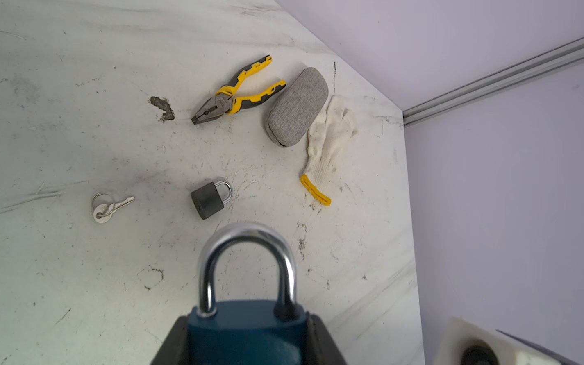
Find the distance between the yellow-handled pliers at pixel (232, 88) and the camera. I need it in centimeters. 34.9 cm.
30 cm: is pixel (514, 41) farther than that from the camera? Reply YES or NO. YES.
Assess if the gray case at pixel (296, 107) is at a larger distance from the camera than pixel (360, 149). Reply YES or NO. NO.
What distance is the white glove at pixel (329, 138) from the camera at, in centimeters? 48.4 cm.
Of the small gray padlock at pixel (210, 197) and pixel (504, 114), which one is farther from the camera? Pixel (504, 114).
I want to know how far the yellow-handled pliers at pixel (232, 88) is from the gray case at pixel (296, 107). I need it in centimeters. 9.9 cm.
